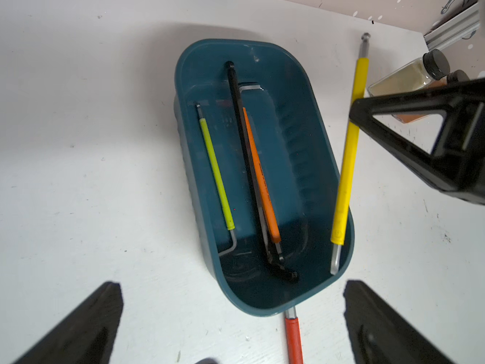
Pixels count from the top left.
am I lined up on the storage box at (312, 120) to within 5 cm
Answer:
no
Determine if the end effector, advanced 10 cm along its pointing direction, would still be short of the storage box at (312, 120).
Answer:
yes
